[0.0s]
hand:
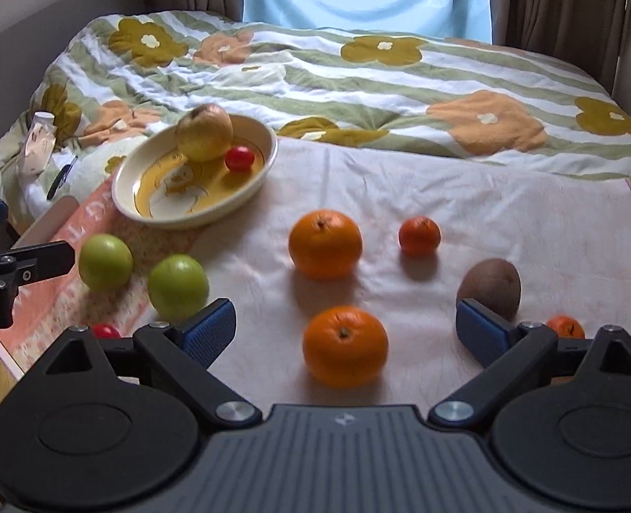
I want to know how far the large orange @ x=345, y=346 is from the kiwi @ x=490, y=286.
4.6 inches
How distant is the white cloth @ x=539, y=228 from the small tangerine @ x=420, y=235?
5.3 inches
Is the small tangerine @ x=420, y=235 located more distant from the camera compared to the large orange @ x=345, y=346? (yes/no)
yes
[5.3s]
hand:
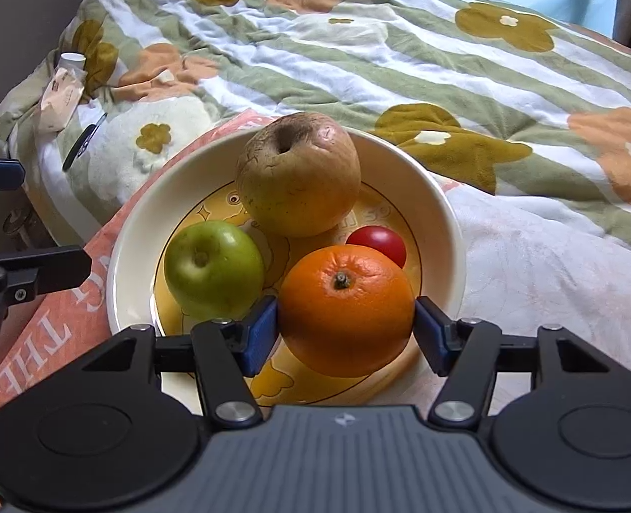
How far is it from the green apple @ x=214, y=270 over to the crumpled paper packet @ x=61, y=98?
31.8 inches
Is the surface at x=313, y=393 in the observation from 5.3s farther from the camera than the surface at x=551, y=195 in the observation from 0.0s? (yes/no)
no
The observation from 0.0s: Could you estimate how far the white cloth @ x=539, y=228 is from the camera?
12.7 inches
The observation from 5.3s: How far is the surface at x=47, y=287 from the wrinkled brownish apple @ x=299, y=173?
5.1 inches
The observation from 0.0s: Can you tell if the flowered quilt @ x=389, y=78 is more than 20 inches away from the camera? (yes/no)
yes
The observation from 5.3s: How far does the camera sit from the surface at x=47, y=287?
4.6 inches
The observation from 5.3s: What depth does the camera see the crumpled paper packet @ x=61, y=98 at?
25.7 inches
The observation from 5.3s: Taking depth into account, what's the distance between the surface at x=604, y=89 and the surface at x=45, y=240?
62.1 inches
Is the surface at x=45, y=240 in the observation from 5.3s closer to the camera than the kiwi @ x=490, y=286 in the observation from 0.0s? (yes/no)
no
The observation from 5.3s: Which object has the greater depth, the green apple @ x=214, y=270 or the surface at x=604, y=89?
the surface at x=604, y=89
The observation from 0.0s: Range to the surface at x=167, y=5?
53.7 inches
